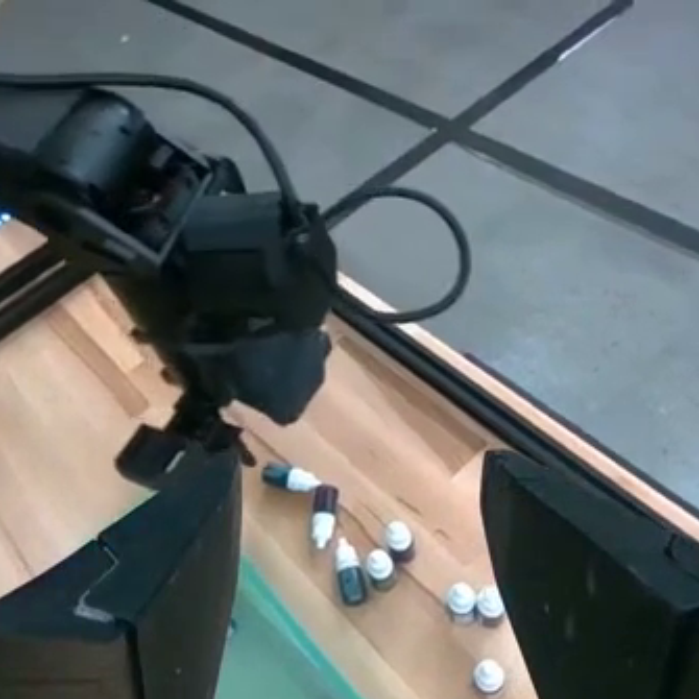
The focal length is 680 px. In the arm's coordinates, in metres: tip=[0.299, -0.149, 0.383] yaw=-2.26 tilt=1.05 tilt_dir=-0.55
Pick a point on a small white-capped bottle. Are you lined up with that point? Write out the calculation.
Small white-capped bottle: pixel (462, 597)
Spot straight below the gripper: below the image
Offset right in the image ≈ 0.005 m
Offset up in the image ≈ 0.105 m
Image right, in the arm's axes = (cos(yaw), sin(yaw)) = (cos(-2.26), sin(-2.26)) = (-0.636, -0.772)
Image up, in the arm's axes = (-sin(yaw), cos(yaw)) = (0.772, -0.636)
Move = offset right × image right + offset up × image up = 0.005 × (-0.636, -0.772) + 0.105 × (0.772, -0.636) = (0.078, -0.071) m
Goal = tip + move = (0.299, -0.149) + (0.078, -0.071) = (0.377, -0.220) m
Length of the move = √(0.078² + (-0.071)²) = 0.105 m
Lined up (within 0.02 m)? 0.105 ≥ 0.02, so no
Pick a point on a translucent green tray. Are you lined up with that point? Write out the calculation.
Translucent green tray: pixel (280, 687)
Spot straight below the gripper: below the image
Offset right in the image ≈ -0.126 m
Offset up in the image ≈ 0.065 m
Image right, in the arm's axes = (cos(yaw), sin(yaw)) = (cos(-2.26), sin(-2.26)) = (-0.636, -0.772)
Image up, in the arm's axes = (-sin(yaw), cos(yaw)) = (0.772, -0.636)
Move = offset right × image right + offset up × image up = -0.126 × (-0.636, -0.772) + 0.065 × (0.772, -0.636) = (0.130, 0.056) m
Goal = tip + move = (0.299, -0.149) + (0.130, 0.056) = (0.429, -0.093) m
Length of the move = √(0.130² + 0.056²) = 0.142 m
Lined up (within 0.02 m)? 0.142 ≥ 0.02, so no
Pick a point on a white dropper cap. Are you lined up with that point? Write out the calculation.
White dropper cap: pixel (489, 675)
Spot straight below the gripper: below the image
Offset right in the image ≈ 0.015 m
Offset up in the image ≈ 0.063 m
Image right, in the arm's axes = (cos(yaw), sin(yaw)) = (cos(-2.26), sin(-2.26)) = (-0.636, -0.772)
Image up, in the arm's axes = (-sin(yaw), cos(yaw)) = (0.772, -0.636)
Move = offset right × image right + offset up × image up = 0.015 × (-0.636, -0.772) + 0.063 × (0.772, -0.636) = (0.039, -0.052) m
Goal = tip + move = (0.299, -0.149) + (0.039, -0.052) = (0.338, -0.201) m
Length of the move = √(0.039² + (-0.052)²) = 0.065 m
Lined up (within 0.02 m)? 0.065 ≥ 0.02, so no
